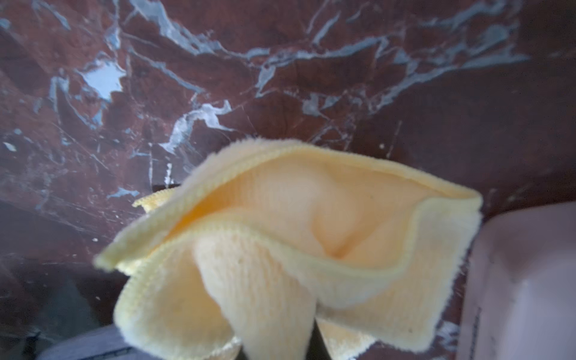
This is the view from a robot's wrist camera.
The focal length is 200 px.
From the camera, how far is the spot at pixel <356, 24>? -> 77 millimetres.
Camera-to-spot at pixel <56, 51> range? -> 93 millimetres.
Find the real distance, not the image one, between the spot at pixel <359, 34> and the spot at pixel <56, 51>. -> 134 millimetres.
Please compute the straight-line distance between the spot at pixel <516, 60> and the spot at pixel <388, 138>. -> 49 millimetres.
